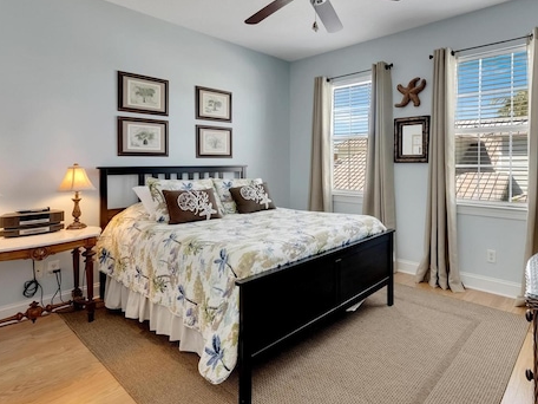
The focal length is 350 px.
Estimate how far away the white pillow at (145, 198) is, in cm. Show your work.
Edges: (137, 186), (154, 215)
Physical span ≈ 30.1 cm
Span in pixels = sqrt((154 - 137)^2 + (215 - 186)^2) = 34 px
Depth = focal length * physical span / span in pixels = 350 * 30.1 / 34 = 309.9 cm
